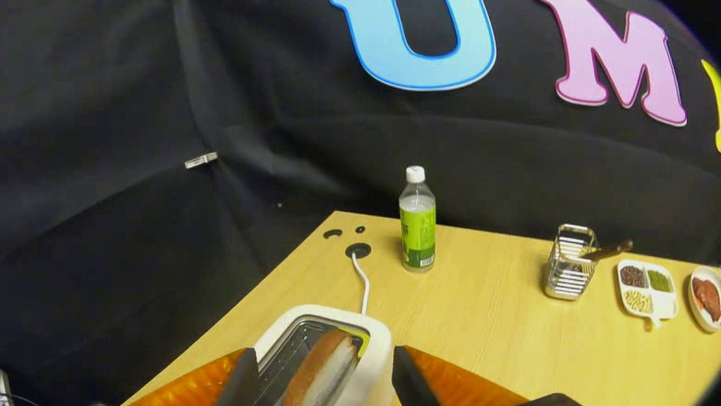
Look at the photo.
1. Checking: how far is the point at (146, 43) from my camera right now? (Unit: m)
0.618
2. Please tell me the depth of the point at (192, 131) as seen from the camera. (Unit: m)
0.812
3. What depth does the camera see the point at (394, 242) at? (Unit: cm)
68.8
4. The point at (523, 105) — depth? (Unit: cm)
51.2
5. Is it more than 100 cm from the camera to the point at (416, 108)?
nope
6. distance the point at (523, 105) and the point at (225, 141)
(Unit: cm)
81.2
